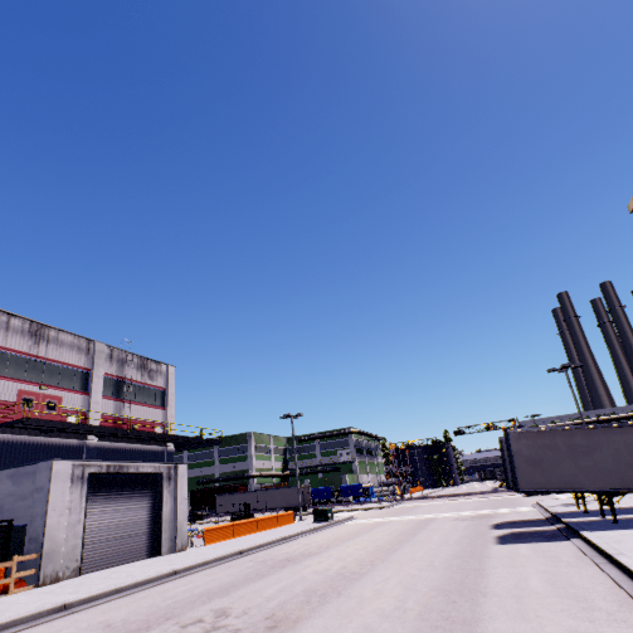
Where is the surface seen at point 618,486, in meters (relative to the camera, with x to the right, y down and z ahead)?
(12.54, 7.17, 17.05)

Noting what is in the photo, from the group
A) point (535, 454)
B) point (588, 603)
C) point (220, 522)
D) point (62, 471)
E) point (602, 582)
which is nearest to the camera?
point (588, 603)

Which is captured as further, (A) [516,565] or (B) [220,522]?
(B) [220,522]

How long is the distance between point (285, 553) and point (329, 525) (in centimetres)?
1291

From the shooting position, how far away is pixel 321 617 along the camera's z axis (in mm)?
8994

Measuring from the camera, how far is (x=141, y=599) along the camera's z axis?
12.4 metres

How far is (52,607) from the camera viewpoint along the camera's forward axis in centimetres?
1128

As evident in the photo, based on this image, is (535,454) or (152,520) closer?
(535,454)

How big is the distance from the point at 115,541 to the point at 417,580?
50.4 ft

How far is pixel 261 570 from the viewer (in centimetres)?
1548

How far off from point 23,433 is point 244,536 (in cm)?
1584

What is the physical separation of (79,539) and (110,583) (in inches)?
155

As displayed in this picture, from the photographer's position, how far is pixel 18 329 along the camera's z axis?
25.1 metres

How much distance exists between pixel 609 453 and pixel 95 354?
105 ft

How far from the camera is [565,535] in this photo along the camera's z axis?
1642cm

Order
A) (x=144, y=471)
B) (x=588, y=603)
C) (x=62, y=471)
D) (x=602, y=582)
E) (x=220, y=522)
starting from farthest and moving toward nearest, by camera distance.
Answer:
(x=220, y=522)
(x=144, y=471)
(x=62, y=471)
(x=602, y=582)
(x=588, y=603)

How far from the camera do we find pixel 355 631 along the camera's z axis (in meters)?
7.92

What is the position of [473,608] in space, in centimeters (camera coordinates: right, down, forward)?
(343, 644, 866)

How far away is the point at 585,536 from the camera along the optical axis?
47.3 feet

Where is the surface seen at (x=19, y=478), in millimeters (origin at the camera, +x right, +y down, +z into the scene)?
(-13692, 7522, 17476)

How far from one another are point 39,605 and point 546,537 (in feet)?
61.6

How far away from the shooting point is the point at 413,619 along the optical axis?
8282mm

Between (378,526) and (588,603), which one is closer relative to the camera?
(588,603)
